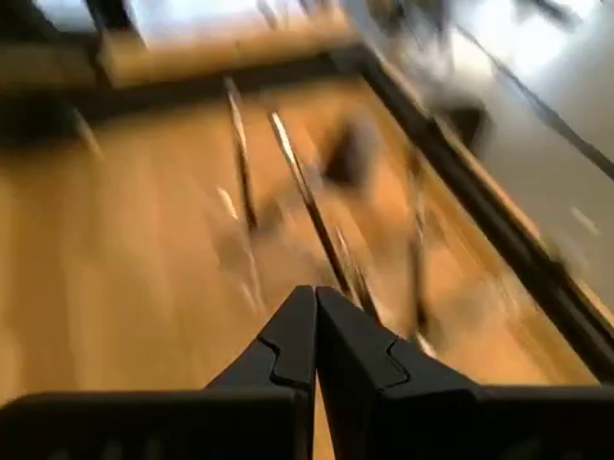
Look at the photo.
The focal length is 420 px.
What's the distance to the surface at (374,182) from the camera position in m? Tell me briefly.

0.389 m from the camera.

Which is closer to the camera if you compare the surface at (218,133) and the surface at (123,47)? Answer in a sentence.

That's the surface at (218,133).

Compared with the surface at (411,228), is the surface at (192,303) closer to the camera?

yep

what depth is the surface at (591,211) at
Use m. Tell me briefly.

Looks like 1.511 m.

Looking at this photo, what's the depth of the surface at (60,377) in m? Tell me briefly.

Looks like 0.261 m.

